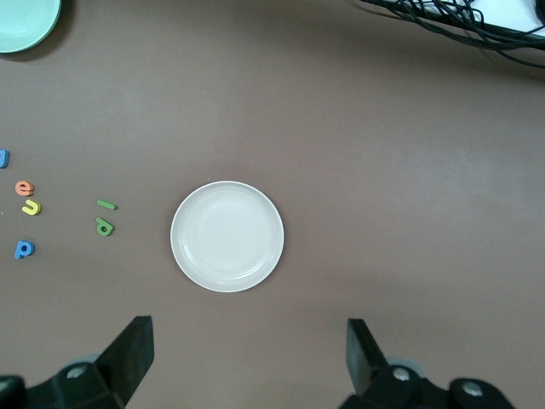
1. Please report the distance between the lens and point (143, 325). Measure in m.
~0.138 m
2. Checking: how far is the beige plate at (226, 237) from my camera right now in m?
~0.600 m
3. what is distance between the beige plate at (226, 237) and point (296, 373)
Measure in m.
~0.297 m
4. How far away from the viewer does point (122, 159) sit in m?
~0.585 m
5. Depth estimate for point (268, 103), please. Measure in m.
~0.590 m
6. From where the camera is, is point (303, 290) the more distant one compared to point (359, 325)? Answer yes or no.
yes
7. Could you estimate how far point (296, 373) is from the camera in m?
~0.630 m
8. How far off is point (404, 288) from whoever took this picture in m?
~0.628 m
